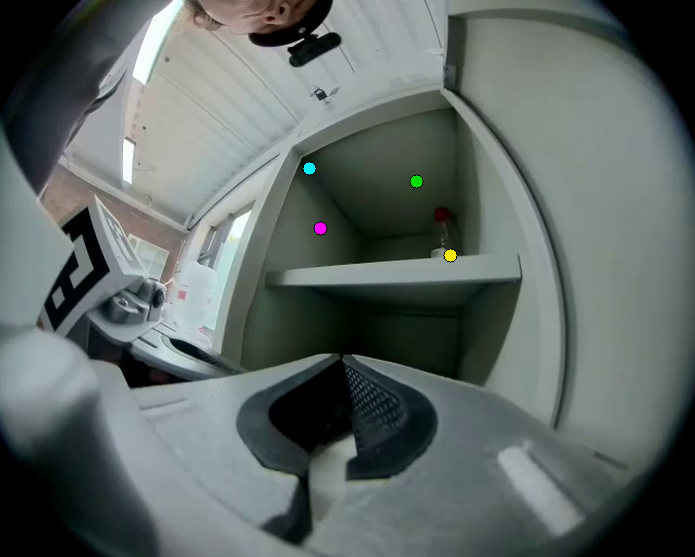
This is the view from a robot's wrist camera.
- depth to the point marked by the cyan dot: 0.289 m.
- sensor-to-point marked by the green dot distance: 0.301 m.
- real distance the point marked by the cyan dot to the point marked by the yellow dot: 0.335 m.
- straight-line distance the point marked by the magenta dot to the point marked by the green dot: 0.228 m.
